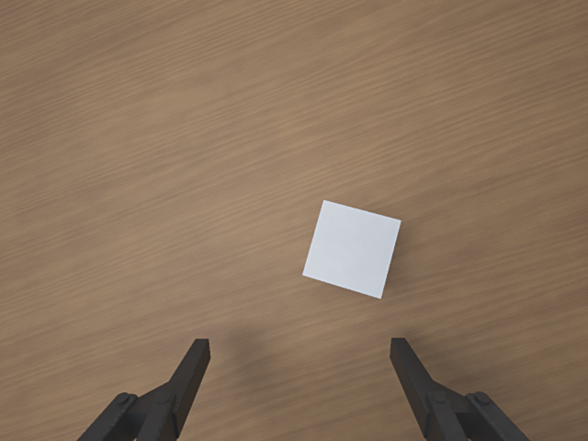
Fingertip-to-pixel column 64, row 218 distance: 6.6 inches.
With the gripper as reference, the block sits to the right.
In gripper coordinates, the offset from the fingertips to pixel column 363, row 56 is 1.5 inches right, 5.7 inches up and 3.0 inches forward.
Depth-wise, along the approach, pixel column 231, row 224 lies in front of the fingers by 1.9 inches.
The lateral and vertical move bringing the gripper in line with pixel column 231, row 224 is 1.6 inches left and 1.9 inches up.
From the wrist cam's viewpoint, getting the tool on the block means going up.
